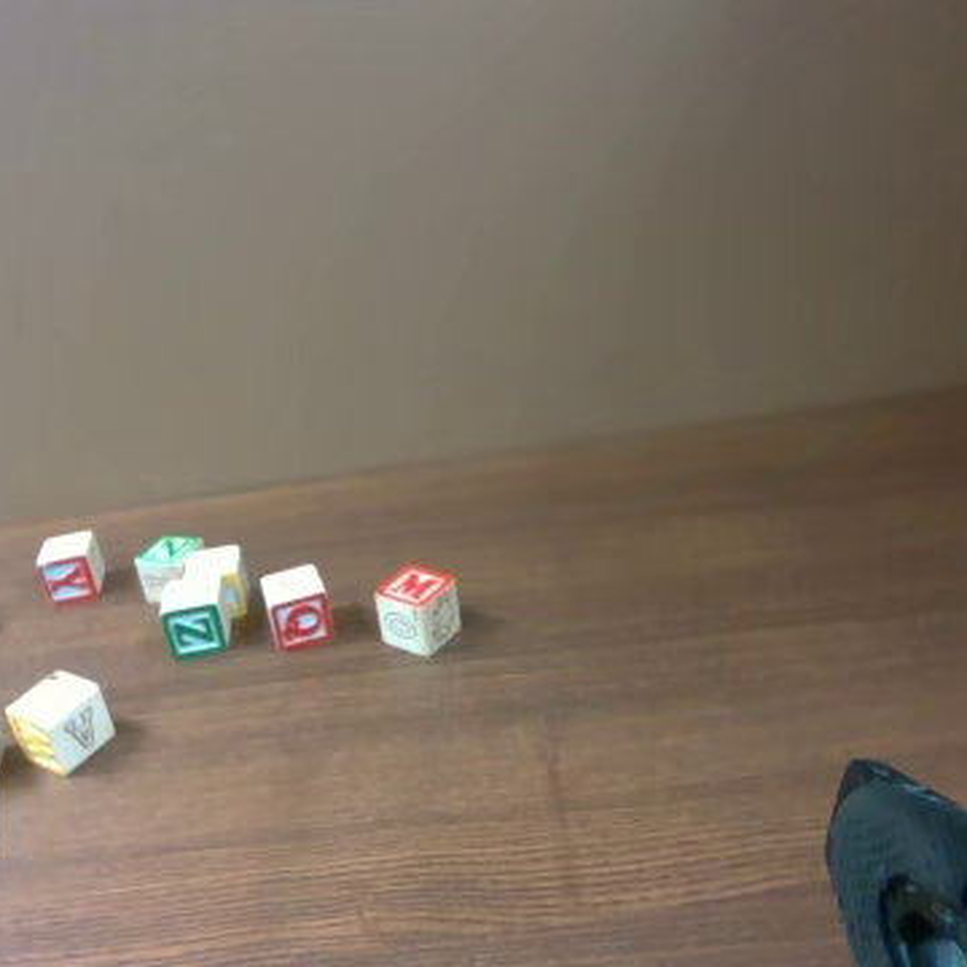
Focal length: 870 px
Question: Depth estimate for the pale wooden cube near (57, 715), please. I need it in m. Return JSON.
Answer: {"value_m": 0.376}

Question: How wide must the gripper open to fit around the pale wooden cube near (57, 715) (m)? Return JSON.
Answer: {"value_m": 0.043}

